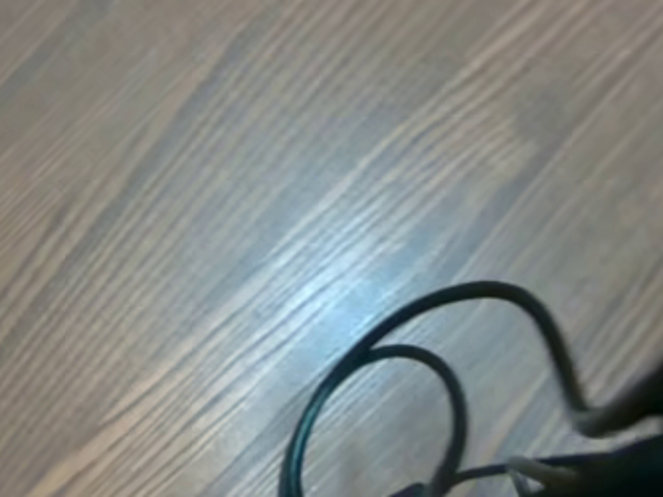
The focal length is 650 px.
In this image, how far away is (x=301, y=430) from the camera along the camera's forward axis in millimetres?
365

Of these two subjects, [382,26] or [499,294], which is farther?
[382,26]

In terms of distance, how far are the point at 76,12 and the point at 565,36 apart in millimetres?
318

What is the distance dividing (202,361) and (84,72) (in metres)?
0.208

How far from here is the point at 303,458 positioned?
36.2 centimetres

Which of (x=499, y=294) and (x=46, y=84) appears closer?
(x=499, y=294)

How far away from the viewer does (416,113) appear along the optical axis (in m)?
0.400

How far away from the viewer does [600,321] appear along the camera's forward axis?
0.364 metres

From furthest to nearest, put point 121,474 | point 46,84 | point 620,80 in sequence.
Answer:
1. point 46,84
2. point 620,80
3. point 121,474

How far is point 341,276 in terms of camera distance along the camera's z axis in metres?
0.383

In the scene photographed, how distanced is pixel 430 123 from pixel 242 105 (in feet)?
0.387

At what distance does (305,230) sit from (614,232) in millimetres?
180

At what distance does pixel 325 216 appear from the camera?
39.1 cm

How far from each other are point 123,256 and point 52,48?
0.506 ft

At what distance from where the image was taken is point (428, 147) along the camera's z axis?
1.296 feet

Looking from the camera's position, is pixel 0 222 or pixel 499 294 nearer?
pixel 499 294

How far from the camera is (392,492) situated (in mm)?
354

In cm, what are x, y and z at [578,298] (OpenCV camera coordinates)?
(14.1, 2.8, 36.8)

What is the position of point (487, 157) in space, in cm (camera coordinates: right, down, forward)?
(9.3, -5.4, 39.1)

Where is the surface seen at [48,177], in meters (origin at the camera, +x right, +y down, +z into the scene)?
(-0.182, -0.046, 0.413)

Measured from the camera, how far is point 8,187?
0.414m

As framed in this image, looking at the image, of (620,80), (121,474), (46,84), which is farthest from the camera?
(46,84)

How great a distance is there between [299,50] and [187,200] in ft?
0.392
